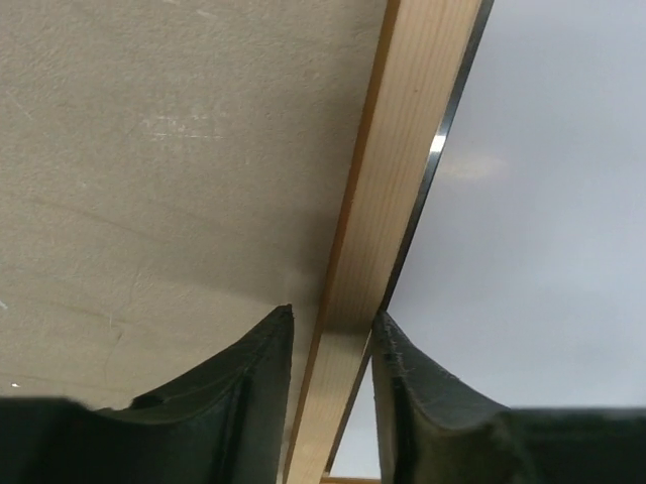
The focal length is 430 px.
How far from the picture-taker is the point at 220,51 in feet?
0.350

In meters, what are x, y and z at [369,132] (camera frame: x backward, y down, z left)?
(-0.107, -0.027, -0.012)

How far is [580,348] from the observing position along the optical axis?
0.164 metres

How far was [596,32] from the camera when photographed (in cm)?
9.8

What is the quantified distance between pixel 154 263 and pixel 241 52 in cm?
7.5

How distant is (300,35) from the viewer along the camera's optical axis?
104 mm

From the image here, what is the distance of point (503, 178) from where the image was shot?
122 millimetres

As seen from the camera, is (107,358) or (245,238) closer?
(245,238)

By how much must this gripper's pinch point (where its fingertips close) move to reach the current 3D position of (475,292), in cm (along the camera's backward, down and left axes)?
(-0.1, -0.8, -5.0)

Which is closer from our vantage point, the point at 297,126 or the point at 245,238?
the point at 297,126

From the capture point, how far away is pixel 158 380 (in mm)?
184

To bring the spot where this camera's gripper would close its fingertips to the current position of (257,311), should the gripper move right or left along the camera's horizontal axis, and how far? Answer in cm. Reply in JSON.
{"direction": "left", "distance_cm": 2.7}

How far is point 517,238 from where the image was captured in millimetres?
134

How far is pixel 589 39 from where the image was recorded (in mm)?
98

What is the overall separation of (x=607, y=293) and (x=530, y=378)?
0.052 m

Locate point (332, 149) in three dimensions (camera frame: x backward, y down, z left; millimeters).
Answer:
(-120, -26, -3)

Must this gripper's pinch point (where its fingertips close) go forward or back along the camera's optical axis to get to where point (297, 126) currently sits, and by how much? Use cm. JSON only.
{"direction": "back", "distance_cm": 3.1}

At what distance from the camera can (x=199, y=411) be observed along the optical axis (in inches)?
2.58

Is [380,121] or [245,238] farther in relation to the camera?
[245,238]

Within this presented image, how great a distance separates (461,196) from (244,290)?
0.259ft

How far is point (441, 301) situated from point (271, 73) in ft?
0.310

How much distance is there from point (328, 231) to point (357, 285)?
0.063ft

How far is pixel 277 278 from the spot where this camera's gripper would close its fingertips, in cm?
2.3

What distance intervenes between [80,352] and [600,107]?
0.644 ft

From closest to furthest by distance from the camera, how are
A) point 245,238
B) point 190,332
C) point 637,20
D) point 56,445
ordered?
1. point 56,445
2. point 637,20
3. point 245,238
4. point 190,332

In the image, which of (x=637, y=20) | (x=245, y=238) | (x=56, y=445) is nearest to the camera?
(x=56, y=445)

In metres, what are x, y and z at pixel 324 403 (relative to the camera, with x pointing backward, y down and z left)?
(-0.164, 0.061, -0.001)
